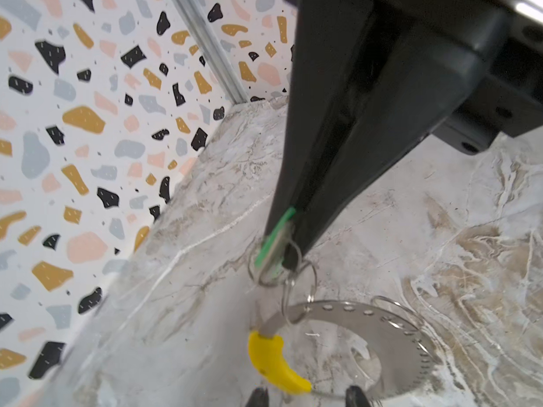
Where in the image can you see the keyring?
[368,326]

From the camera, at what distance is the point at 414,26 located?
0.070 m

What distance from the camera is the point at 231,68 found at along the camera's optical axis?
0.804 metres

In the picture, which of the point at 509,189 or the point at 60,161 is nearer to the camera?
the point at 509,189

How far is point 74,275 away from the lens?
540 millimetres

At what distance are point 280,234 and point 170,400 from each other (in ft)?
1.173

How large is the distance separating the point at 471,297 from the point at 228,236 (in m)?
0.352

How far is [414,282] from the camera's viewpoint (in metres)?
0.302

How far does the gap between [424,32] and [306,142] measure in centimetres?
3.8

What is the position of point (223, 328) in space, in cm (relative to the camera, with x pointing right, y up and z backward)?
(-6.2, -15.4, -38.1)

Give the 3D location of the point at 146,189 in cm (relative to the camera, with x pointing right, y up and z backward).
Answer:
(-25.6, 2.2, -65.0)

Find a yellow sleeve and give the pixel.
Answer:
(276, 365)

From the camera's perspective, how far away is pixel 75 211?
0.548 m

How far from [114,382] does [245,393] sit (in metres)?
0.214

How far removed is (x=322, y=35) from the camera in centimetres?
7.9

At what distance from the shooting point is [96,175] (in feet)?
1.893

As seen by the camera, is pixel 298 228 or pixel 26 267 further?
pixel 26 267

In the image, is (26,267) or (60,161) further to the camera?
(60,161)

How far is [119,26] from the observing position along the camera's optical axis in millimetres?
622
